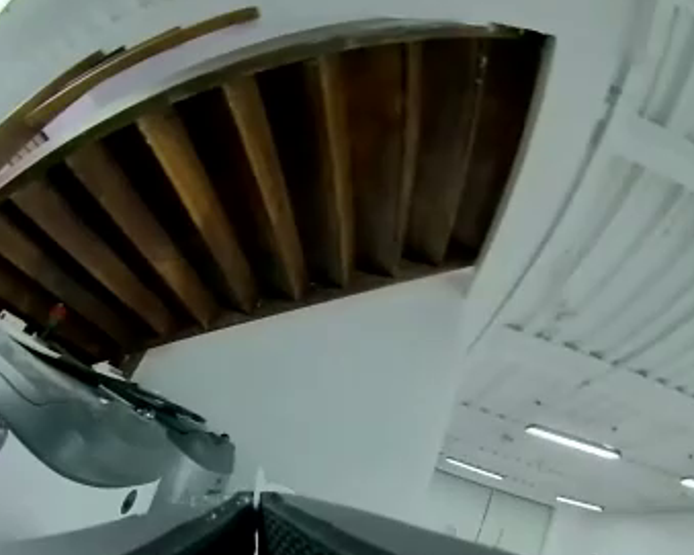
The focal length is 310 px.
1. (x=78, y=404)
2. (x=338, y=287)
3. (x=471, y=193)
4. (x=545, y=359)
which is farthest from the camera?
(x=545, y=359)

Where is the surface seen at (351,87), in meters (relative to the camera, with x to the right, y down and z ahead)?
(0.039, -0.651, 1.037)

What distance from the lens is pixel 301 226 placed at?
1.473 m

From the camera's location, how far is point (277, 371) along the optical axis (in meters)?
1.552

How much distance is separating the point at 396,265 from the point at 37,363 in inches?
63.41

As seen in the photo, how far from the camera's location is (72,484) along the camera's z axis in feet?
0.829

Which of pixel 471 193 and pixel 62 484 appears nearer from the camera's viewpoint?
pixel 62 484

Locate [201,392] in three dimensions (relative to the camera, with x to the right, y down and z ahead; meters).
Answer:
(-0.782, 0.616, 1.471)

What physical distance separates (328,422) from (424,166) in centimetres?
127.0

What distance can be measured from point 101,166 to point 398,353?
1.580m

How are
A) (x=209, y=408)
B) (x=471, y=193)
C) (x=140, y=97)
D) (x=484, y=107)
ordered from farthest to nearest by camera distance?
(x=471, y=193) → (x=209, y=408) → (x=484, y=107) → (x=140, y=97)

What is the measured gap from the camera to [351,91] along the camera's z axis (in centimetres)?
104.8

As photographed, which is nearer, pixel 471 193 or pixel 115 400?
pixel 115 400

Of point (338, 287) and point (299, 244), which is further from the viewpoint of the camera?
point (338, 287)

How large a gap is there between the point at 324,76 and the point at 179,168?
55.3 centimetres

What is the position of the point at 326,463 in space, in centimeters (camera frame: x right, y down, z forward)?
(-6.3, 89.8, 133.7)

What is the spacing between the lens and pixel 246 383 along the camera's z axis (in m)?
1.508

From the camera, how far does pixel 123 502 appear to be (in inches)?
13.97

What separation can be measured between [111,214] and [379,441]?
1566 mm

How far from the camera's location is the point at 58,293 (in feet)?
3.579

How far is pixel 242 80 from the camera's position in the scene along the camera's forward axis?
851 mm

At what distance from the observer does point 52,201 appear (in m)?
0.851

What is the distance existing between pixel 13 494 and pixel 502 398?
3.848 m
